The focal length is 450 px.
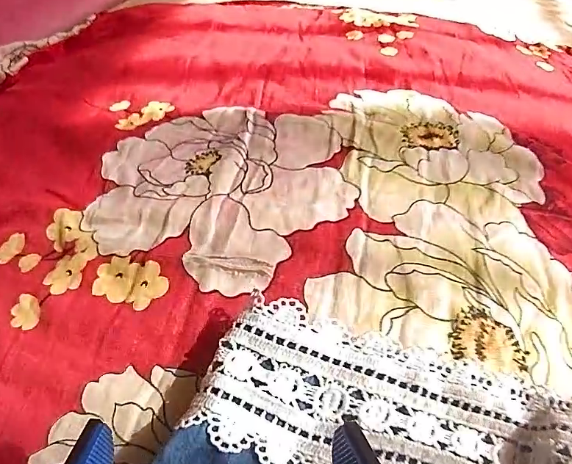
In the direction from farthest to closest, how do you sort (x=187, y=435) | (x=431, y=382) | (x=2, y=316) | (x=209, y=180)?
(x=209, y=180), (x=2, y=316), (x=431, y=382), (x=187, y=435)

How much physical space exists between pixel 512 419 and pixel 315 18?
0.449 metres

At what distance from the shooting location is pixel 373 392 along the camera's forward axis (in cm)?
16.3

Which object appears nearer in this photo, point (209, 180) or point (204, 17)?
point (209, 180)

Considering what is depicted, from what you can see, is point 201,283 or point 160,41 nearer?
point 201,283

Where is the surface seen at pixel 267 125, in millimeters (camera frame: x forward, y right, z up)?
(300, -11, 73)

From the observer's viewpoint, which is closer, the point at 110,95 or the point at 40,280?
the point at 40,280

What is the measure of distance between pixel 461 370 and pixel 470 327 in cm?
2.8

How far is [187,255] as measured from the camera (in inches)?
8.82

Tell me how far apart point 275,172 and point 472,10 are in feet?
1.494

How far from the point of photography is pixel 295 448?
0.479ft

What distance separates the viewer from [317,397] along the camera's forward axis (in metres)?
0.161

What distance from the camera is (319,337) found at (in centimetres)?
17.9

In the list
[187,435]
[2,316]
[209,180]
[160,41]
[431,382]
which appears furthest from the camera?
[160,41]

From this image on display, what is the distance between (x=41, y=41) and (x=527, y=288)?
0.564 m

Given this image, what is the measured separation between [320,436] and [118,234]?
0.159 meters

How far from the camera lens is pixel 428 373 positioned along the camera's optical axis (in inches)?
6.69

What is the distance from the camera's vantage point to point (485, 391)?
0.531 ft

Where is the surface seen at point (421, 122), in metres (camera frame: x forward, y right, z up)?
(0.299, 0.094, 0.078)

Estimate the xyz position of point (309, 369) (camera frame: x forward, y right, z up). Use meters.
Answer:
(0.168, 0.010, -0.052)

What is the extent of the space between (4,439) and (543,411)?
0.236 m

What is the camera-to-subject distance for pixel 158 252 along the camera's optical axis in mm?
228

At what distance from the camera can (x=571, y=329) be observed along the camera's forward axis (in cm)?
19.1
